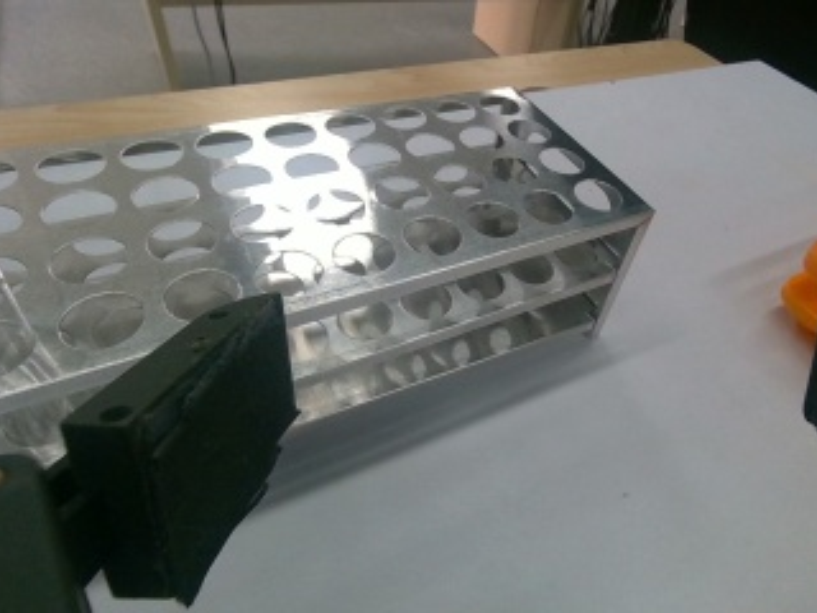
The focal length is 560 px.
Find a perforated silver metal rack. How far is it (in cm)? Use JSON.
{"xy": [440, 231], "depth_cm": 18.4}
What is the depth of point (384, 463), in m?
0.202
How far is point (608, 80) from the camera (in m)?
0.507
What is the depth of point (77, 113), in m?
0.355
